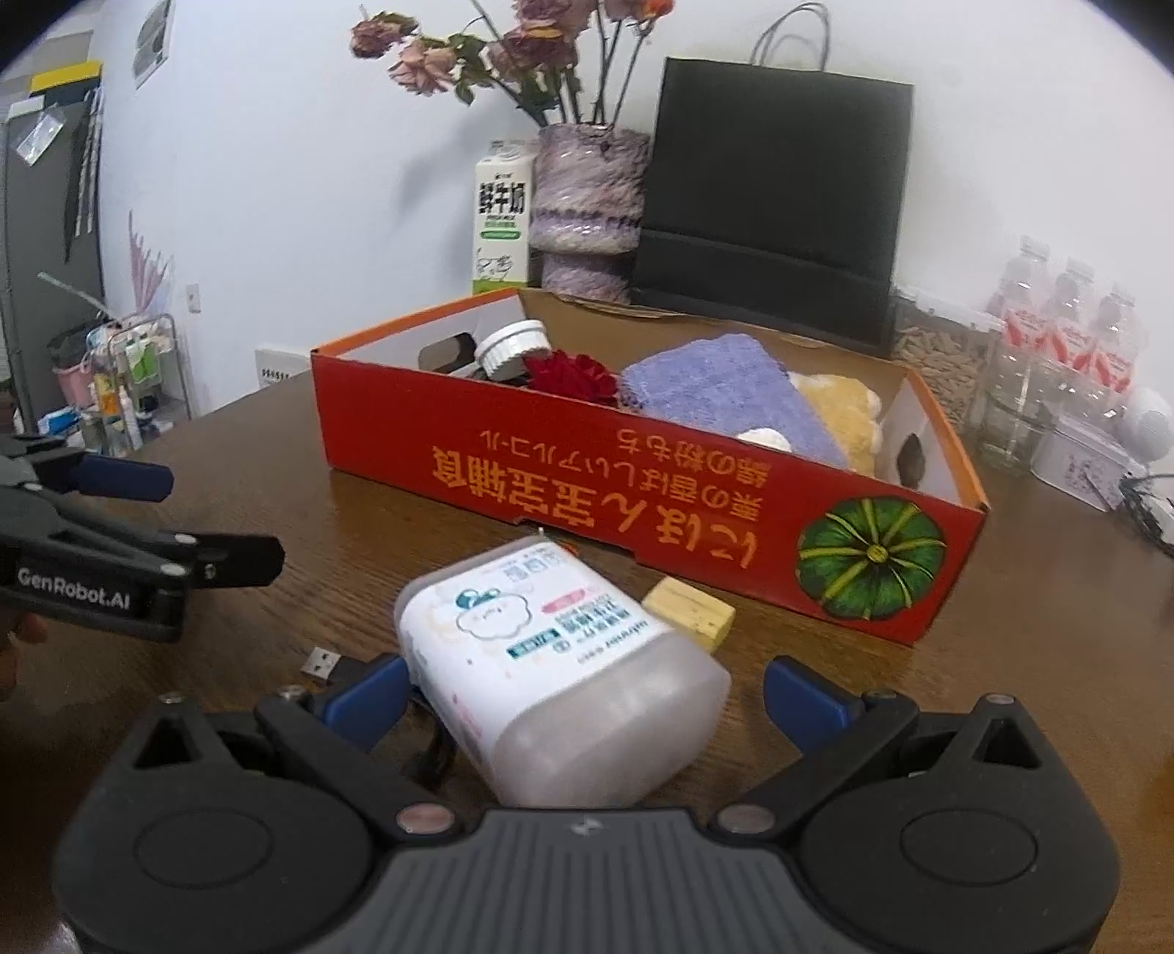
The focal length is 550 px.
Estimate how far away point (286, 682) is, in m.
0.17
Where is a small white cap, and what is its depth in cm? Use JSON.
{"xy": [503, 352], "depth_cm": 27.1}
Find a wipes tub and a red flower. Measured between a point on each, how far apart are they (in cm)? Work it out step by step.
Wipes tub: at (577, 700), depth ~ 12.1 cm
Red flower: at (580, 379), depth ~ 27.3 cm
Difference across the image ~ 11.6 cm
Depth difference = 27.3 - 12.1 = 15.2 cm
Straight-line distance = sqrt(difference across the image**2 + depth difference**2) = sqrt(11.6**2 + 15.2**2) = 19.1 cm
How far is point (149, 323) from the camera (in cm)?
118.1
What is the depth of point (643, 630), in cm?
14.3
